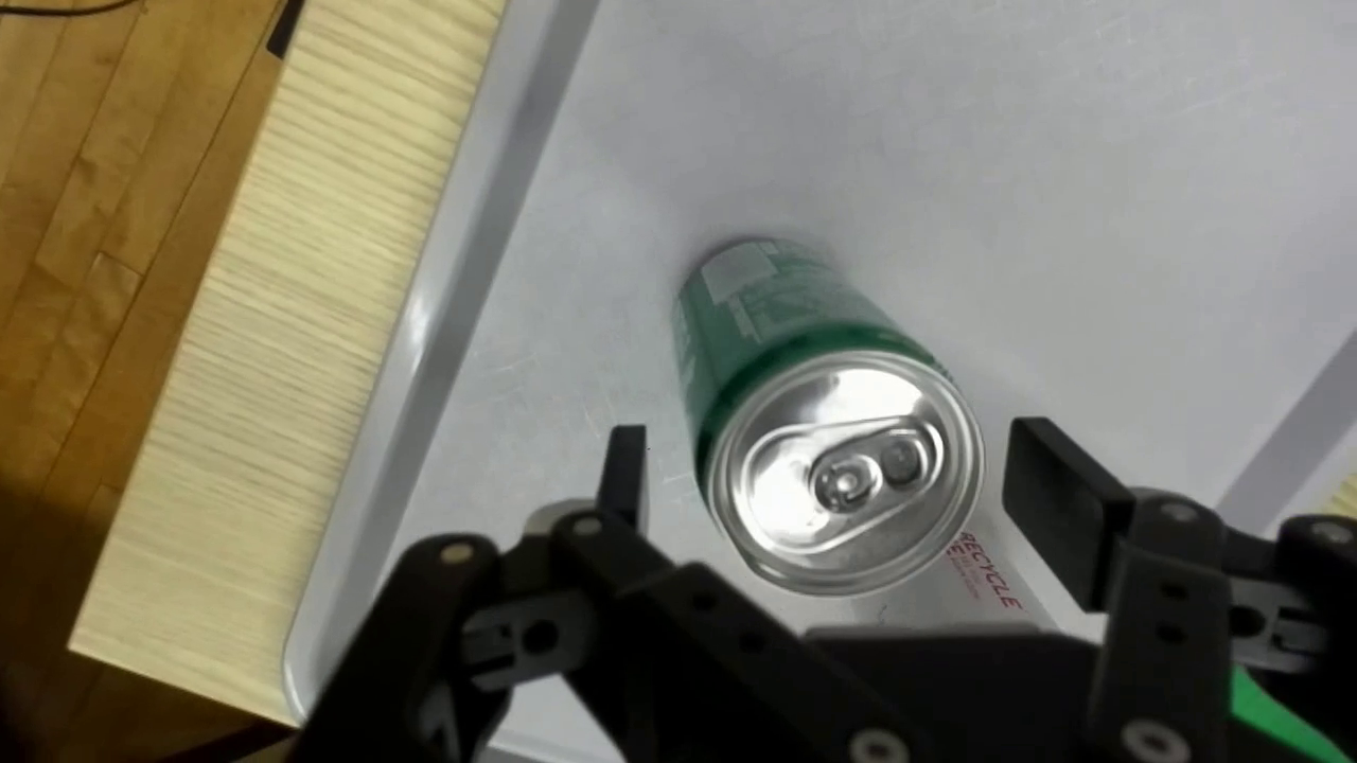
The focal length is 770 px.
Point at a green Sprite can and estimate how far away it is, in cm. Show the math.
Location: (831, 420)
Edge pixels: (706, 501), (909, 338)
Size in the image = √((909 - 706)² + (501 - 338)²) = 260 px
Actual size ≈ 5.0 cm
Distance = focal length · actual size / size in the image = 770 · 5.0 / 260 = 14.8 cm
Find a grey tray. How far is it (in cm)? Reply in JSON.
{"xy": [1062, 167], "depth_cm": 23.3}
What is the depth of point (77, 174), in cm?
89.3
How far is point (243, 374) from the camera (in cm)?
24.5
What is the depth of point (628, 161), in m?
0.226
